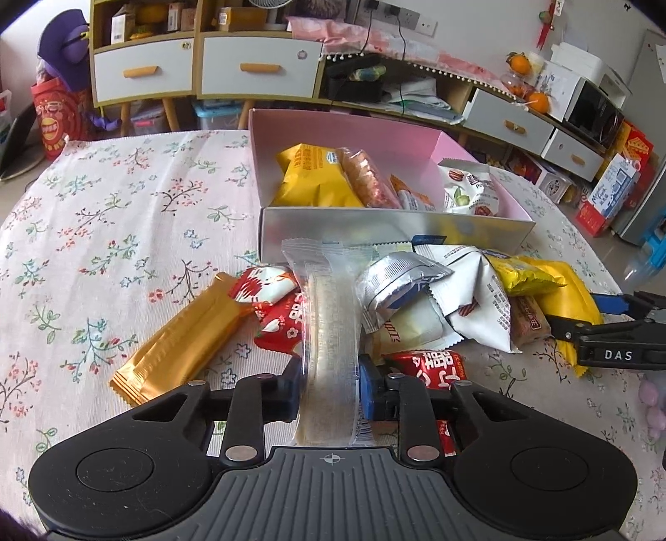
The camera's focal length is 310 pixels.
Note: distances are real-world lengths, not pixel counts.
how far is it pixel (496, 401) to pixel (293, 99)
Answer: 41.3 inches
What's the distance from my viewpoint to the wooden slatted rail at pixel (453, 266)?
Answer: Not in view
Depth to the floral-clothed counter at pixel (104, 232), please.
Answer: 8.2 inches
